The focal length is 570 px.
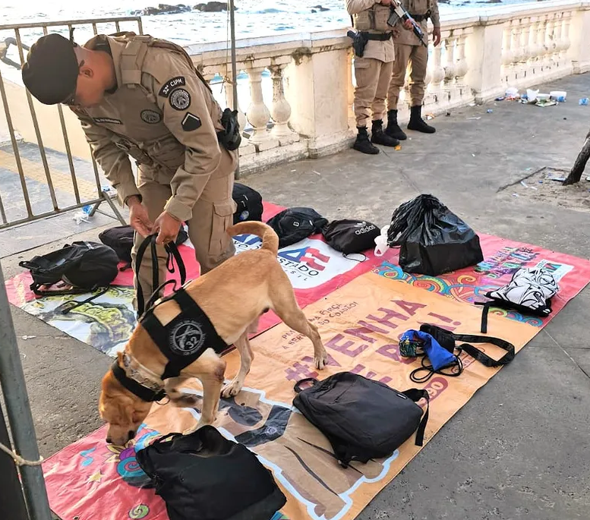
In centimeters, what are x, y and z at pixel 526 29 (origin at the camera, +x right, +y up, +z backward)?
(453, 450, -1102)

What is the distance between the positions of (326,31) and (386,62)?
864mm

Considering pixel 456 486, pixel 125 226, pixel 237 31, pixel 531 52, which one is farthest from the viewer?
pixel 531 52

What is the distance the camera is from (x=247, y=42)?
6499 mm

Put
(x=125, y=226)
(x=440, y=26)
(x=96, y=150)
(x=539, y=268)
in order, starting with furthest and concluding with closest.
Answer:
(x=440, y=26) → (x=125, y=226) → (x=539, y=268) → (x=96, y=150)

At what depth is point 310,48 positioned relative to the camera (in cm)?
700

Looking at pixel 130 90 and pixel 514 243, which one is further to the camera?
pixel 514 243

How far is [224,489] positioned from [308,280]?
2433 millimetres

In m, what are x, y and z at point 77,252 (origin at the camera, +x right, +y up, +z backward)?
(-1.72, 0.06, -4.49)

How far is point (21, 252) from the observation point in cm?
512

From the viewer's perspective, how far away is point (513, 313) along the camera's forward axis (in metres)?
3.83

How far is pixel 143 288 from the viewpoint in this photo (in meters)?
3.44

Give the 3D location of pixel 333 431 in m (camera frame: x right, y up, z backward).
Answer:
(0.19, -0.82, -2.70)

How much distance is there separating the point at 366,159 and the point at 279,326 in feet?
13.3

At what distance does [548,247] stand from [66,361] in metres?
3.89

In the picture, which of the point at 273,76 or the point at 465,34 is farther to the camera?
the point at 465,34

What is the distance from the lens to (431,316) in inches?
154

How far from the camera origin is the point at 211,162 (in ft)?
9.34

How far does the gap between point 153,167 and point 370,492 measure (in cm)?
207

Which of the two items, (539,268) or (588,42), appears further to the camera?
(588,42)

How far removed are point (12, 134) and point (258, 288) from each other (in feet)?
10.2

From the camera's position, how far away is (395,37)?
7.63 m

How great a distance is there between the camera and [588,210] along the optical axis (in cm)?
548
